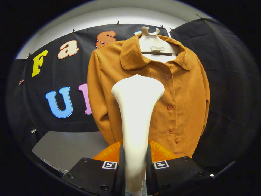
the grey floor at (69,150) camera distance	10.0 inches
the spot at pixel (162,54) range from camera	10.0 inches
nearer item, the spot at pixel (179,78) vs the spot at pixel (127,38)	the spot at pixel (179,78)
